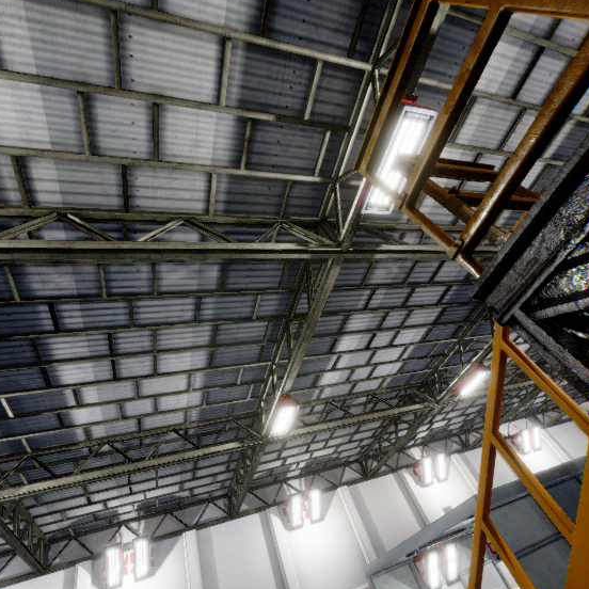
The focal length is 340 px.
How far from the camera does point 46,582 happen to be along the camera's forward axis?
12677 millimetres

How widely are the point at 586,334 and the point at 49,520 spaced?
1729cm

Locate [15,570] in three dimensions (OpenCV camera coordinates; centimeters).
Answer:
(-1079, 1064, 1270)

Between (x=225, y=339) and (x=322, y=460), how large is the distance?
12.2 metres

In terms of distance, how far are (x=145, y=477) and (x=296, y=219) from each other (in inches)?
459

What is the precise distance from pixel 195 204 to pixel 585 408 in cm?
3473

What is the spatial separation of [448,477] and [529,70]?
2085cm

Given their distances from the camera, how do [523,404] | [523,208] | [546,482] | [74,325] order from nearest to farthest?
1. [523,208]
2. [74,325]
3. [546,482]
4. [523,404]

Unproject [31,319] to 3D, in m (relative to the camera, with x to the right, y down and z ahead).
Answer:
(-5.22, 0.49, 6.50)

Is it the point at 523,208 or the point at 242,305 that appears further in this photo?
the point at 242,305

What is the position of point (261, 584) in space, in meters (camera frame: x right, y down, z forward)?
(-1.42, 12.23, 14.46)

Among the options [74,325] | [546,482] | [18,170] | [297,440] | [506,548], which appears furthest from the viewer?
[297,440]

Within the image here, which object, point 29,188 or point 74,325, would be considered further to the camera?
point 74,325

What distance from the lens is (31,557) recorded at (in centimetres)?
1158

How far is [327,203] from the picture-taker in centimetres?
689

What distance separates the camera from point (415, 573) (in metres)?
14.6

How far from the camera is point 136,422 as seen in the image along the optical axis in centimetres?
1005

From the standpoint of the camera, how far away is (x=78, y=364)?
7713 mm

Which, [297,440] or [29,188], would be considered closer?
[29,188]

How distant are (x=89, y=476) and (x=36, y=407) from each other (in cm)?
253

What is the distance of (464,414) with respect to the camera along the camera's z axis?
20648 millimetres

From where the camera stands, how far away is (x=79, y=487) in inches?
454

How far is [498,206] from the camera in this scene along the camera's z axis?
1575 millimetres
